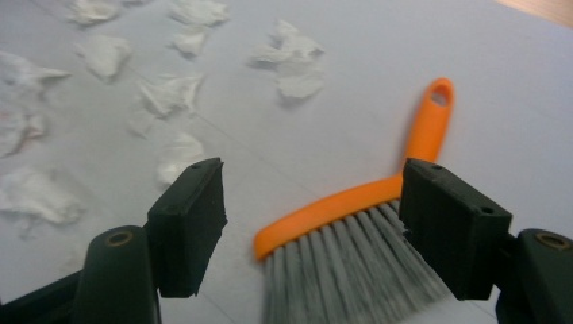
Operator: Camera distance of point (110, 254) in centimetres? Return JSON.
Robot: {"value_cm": 6.1}
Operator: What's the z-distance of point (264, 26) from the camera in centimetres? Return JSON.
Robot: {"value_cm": 28.4}
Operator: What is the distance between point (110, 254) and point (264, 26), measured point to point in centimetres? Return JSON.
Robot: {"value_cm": 26.9}
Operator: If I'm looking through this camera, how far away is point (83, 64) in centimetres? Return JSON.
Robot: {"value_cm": 25.7}
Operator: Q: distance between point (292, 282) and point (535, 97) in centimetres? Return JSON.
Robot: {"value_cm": 25.6}
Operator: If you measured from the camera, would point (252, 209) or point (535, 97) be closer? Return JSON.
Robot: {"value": "point (252, 209)"}
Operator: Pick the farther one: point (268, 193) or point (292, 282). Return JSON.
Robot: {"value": "point (268, 193)"}
